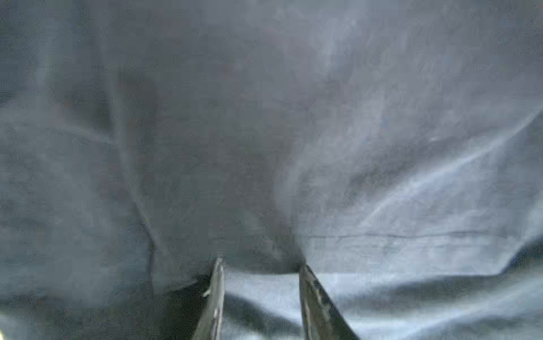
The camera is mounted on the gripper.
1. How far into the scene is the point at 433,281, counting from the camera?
Depth: 104 mm.
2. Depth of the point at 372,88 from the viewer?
It's about 74 mm away.
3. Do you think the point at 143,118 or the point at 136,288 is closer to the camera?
The point at 143,118, I think.
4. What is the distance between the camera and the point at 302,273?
Roughly 87 mm from the viewpoint.
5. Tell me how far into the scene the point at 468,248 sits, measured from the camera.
Depth: 96 mm.
